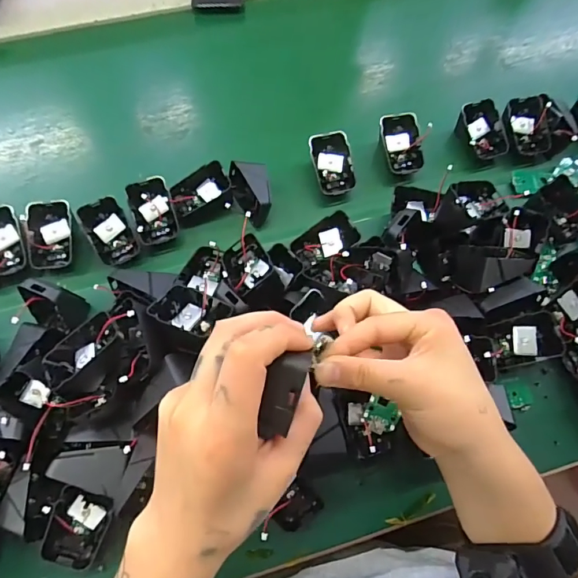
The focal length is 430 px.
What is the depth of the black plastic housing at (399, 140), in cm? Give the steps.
Opposite edges: (396, 114), (405, 176)
Actual size ≈ 7.3 cm
Apparent size = √((405 - 396)² + (176 - 114)²) = 63 px
Distance = focal length × actual size / apparent size = 430 × 7.3 / 63 = 49.8 cm
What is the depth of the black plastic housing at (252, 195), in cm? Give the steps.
Opposite edges: (246, 162), (257, 228)
Actual size ≈ 7.6 cm
Apparent size = √((257 - 246)² + (228 - 162)²) = 67 px
Distance = focal length × actual size / apparent size = 430 × 7.6 / 67 = 48.8 cm
